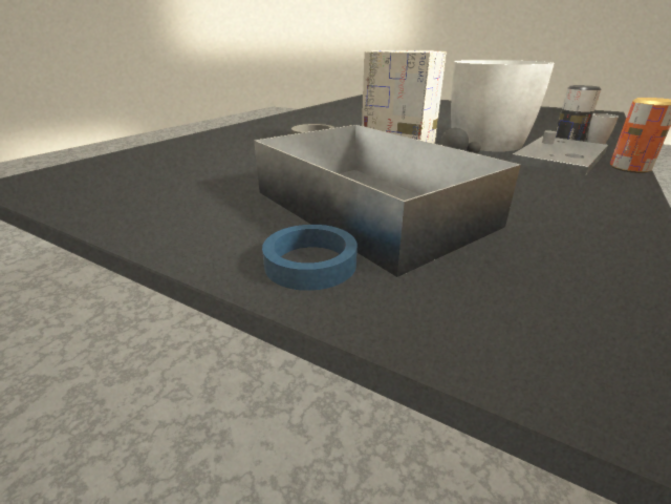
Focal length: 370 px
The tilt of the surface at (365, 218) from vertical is 0°.
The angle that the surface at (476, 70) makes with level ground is 89°.
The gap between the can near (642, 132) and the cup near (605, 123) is 0.11 metres.
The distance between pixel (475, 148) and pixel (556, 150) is 0.16 metres.
